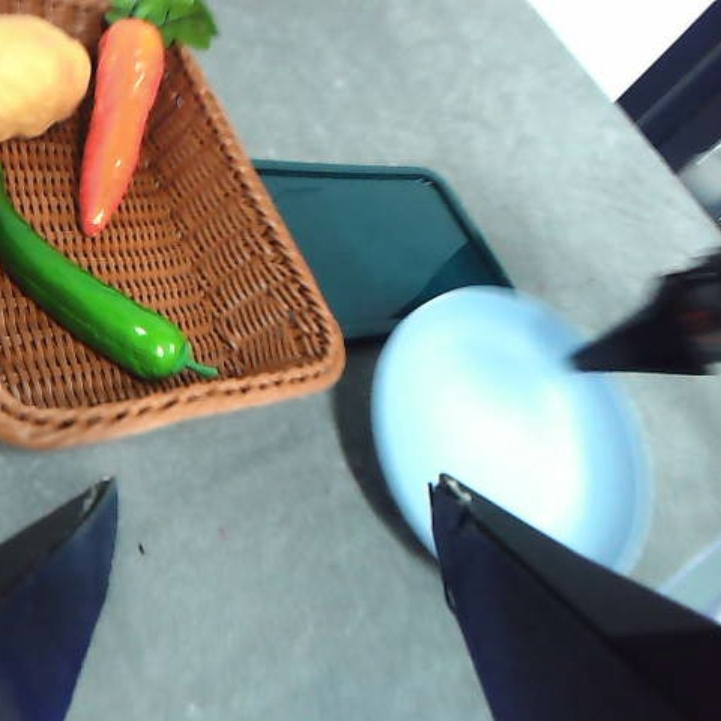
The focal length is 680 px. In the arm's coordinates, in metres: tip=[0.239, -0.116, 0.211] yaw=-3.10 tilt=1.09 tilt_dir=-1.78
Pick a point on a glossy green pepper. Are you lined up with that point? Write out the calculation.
Glossy green pepper: pixel (78, 293)
Going straight down, the gripper lands at: (67, 710)
Offset right in the picture ≈ -0.036 m
Offset up in the picture ≈ 0.175 m
Picture right, in the arm's axes = (cos(yaw), sin(yaw)) = (cos(-3.10), sin(-3.10)) = (-0.999, -0.042)
Picture up, in the arm's axes = (-sin(yaw), cos(yaw)) = (0.042, -0.999)
Move = offset right * picture right + offset up * picture up = -0.036 * (-0.999, -0.042) + 0.175 * (0.042, -0.999) = (0.043, -0.173) m
New position = tip + move = (0.239, -0.116) + (0.043, -0.173) = (0.282, -0.289) m
Length of the move = sqrt(0.043^2 + (-0.173)^2) = 0.178 m
Lined up (within 0.02 m)? 0.178 >= 0.02, so no
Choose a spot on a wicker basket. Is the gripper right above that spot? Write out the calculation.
Wicker basket: pixel (147, 403)
Going straight down, the gripper lands at: (67, 710)
Offset right in the picture ≈ 0.000 m
Offset up in the picture ≈ 0.104 m
Picture right, in the arm's axes = (cos(yaw), sin(yaw)) = (cos(-3.10), sin(-3.10)) = (-0.999, -0.042)
Picture up, in the arm's axes = (-sin(yaw), cos(yaw)) = (0.042, -0.999)
Move = offset right * picture right + offset up * picture up = 0.000 * (-0.999, -0.042) + 0.104 * (0.042, -0.999) = (0.004, -0.104) m
New position = tip + move = (0.239, -0.116) + (0.004, -0.104) = (0.243, -0.220) m
Length of the move = sqrt(0.004^2 + (-0.104)^2) = 0.104 m
Lined up (within 0.02 m)? 0.104 >= 0.02, so no
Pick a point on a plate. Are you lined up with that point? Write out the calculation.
Plate: pixel (506, 428)
Going straight down, the gripper lands at: (67, 710)
Offset right in the picture ≈ 0.274 m
Offset up in the picture ≈ 0.204 m
Picture right, in the arm's axes = (cos(yaw), sin(yaw)) = (cos(-3.10), sin(-3.10)) = (-0.999, -0.042)
Picture up, in the arm's axes = (-sin(yaw), cos(yaw)) = (0.042, -0.999)
Move = offset right * picture right + offset up * picture up = 0.274 * (-0.999, -0.042) + 0.204 * (0.042, -0.999) = (-0.265, -0.215) m
New position = tip + move = (0.239, -0.116) + (-0.265, -0.215) = (-0.026, -0.331) m
Length of the move = sqrt((-0.265)^2 + (-0.215)^2) = 0.341 m
Lined up (within 0.02 m)? 0.341 >= 0.02, so no
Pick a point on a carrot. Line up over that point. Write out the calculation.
Carrot: pixel (119, 113)
Going straight down, the gripper lands at: (67, 710)
Offset right in the picture ≈ -0.039 m, ignoring height (the point only appears right of the landing spot because of the viewpoint)
Offset up in the picture ≈ 0.297 m
Picture right, in the arm's axes = (cos(yaw), sin(yaw)) = (cos(-3.10), sin(-3.10)) = (-0.999, -0.042)
Picture up, in the arm's axes = (-sin(yaw), cos(yaw)) = (0.042, -0.999)
Move = offset right * picture right + offset up * picture up = -0.039 * (-0.999, -0.042) + 0.297 * (0.042, -0.999) = (0.051, -0.295) m
New position = tip + move = (0.239, -0.116) + (0.051, -0.295) = (0.290, -0.411) m
Length of the move = sqrt(0.051^2 + (-0.295)^2) = 0.299 m
Lined up before moving (within 0.02 m)? 0.299 >= 0.02, so no
